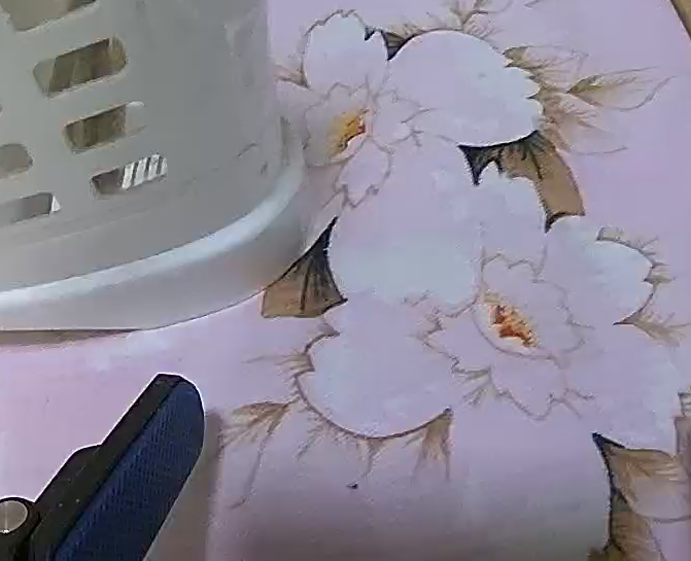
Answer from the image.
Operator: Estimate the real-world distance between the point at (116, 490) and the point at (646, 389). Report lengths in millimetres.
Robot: 112mm.
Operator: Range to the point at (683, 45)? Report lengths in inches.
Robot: 7.6in.
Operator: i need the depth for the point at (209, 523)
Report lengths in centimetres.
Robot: 12.5cm.
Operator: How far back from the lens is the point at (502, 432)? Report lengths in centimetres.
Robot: 12.8cm.
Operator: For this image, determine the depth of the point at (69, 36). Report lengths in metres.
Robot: 0.086m.
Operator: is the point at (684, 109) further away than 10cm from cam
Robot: Yes.
